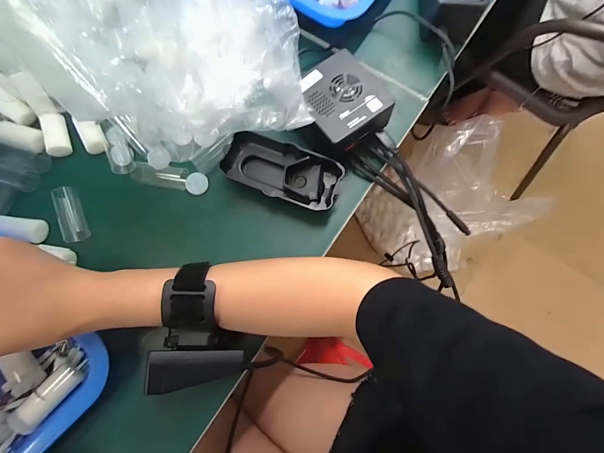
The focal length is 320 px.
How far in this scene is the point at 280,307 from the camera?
25.3cm

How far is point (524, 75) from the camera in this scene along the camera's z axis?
730mm

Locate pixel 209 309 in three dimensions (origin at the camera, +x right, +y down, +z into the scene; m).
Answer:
(-0.065, 0.058, 0.222)

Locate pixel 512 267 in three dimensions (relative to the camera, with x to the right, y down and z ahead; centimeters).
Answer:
(65.1, 12.7, 98.3)

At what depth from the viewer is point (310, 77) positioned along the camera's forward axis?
291 millimetres

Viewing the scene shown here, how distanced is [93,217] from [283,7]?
0.271 m

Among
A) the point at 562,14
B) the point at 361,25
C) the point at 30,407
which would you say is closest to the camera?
the point at 30,407

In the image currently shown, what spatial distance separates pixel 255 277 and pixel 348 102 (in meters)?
0.175

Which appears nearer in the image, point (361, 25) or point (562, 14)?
point (361, 25)

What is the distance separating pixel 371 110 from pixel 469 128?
56.0cm

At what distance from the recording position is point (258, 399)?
1.409ft

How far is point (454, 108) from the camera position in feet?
3.666

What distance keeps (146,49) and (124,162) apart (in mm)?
127

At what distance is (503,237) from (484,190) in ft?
1.201

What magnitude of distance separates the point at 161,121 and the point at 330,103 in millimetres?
163

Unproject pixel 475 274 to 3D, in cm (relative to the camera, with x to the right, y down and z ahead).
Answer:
(55.1, 15.2, 100.9)

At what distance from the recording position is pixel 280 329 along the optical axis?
253 millimetres

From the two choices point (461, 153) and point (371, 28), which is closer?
point (371, 28)

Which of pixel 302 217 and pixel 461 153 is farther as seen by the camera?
pixel 461 153

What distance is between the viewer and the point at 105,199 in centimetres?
31.8

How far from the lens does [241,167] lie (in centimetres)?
31.5

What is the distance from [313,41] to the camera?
35.4cm

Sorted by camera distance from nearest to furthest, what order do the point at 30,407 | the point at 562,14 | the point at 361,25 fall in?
the point at 30,407, the point at 361,25, the point at 562,14
